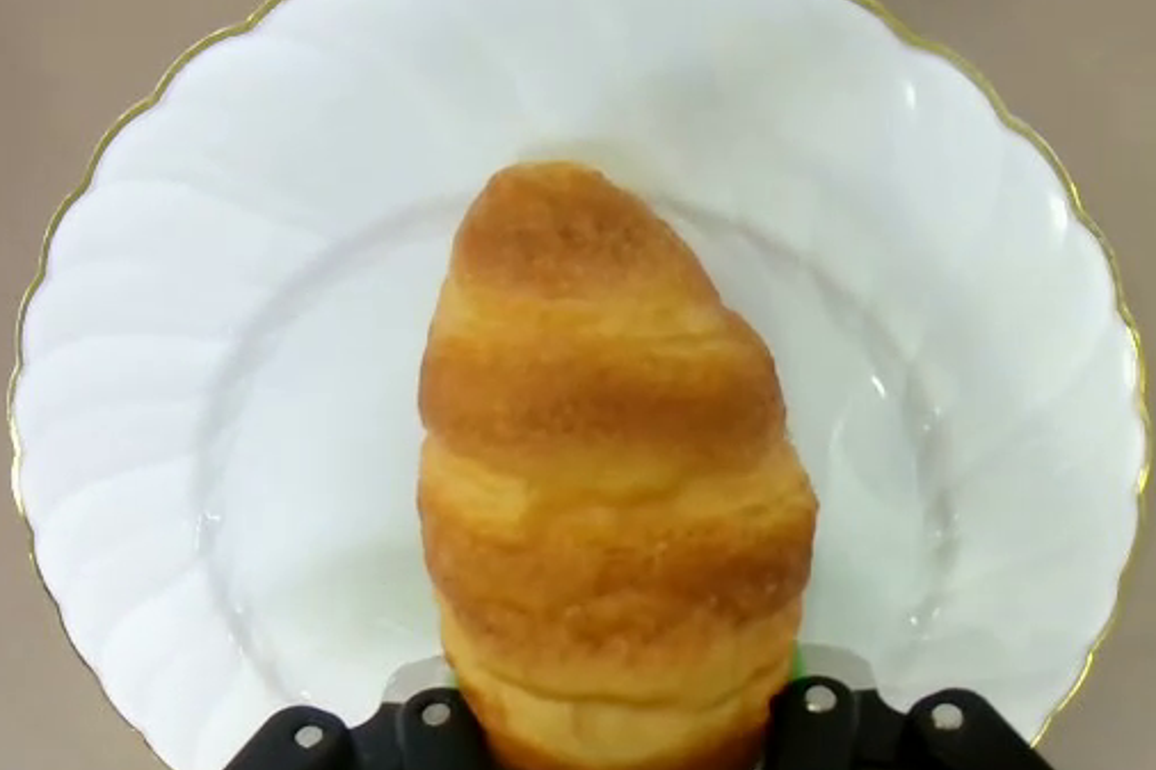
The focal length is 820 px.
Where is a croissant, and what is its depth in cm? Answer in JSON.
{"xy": [615, 506], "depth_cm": 9.4}
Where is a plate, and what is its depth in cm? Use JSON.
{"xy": [161, 275], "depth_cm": 12.3}
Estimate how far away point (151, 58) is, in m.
0.121
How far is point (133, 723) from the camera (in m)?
0.162
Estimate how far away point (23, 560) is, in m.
0.163
